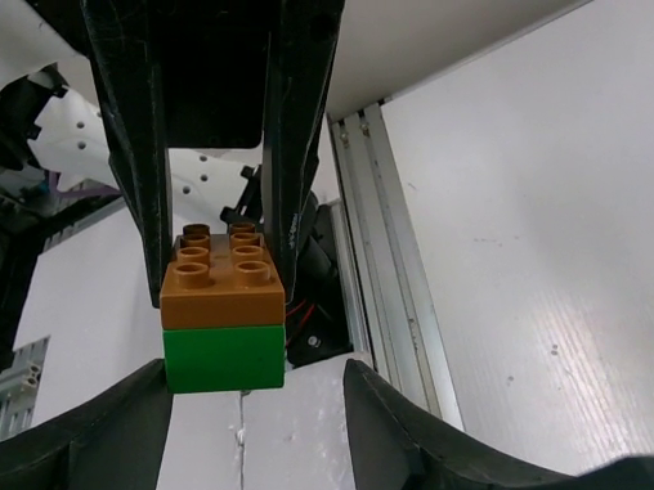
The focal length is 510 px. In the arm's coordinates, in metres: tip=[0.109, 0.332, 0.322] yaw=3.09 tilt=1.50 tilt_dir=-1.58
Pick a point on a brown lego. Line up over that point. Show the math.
Brown lego: pixel (218, 286)
Where the gripper would land: (256, 369)
Gap right in the image ≈ 0.005 m, after correcting for the viewing angle (in raw pixels, the point is left of the landing spot)
Gap up in the image ≈ 0.010 m
Image right, in the arm's axes = (cos(yaw), sin(yaw)) = (cos(3.09), sin(3.09)) = (-0.999, 0.052)
Image up, in the arm's axes = (-sin(yaw), cos(yaw)) = (-0.052, -0.999)
Move = gap right × image right + gap up × image up = 0.005 × (-0.999, 0.052) + 0.010 × (-0.052, -0.999) = (-0.006, -0.010) m
Goal = tip + move = (0.109, 0.332) + (-0.006, -0.010) = (0.103, 0.322) m
Distance to move = √((-0.006)² + (-0.010)²) = 0.012 m
Lined up before moving (within 0.02 m)? 0.012 < 0.02, so yes
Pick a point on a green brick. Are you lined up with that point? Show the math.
Green brick: pixel (206, 359)
Where the gripper would land: (256, 369)
Gap right in the image ≈ -0.004 m
Gap up in the image ≈ -0.005 m
Image right, in the arm's axes = (cos(yaw), sin(yaw)) = (cos(3.09), sin(3.09)) = (-0.999, 0.052)
Image up, in the arm's axes = (-sin(yaw), cos(yaw)) = (-0.052, -0.999)
Move = gap right × image right + gap up × image up = -0.004 × (-0.999, 0.052) + (-0.005) × (-0.052, -0.999) = (0.004, 0.005) m
Goal = tip + move = (0.109, 0.332) + (0.004, 0.005) = (0.113, 0.337) m
Distance to move = √(0.004² + 0.005²) = 0.006 m
Lined up (within 0.02 m)? 0.006 < 0.02, so yes
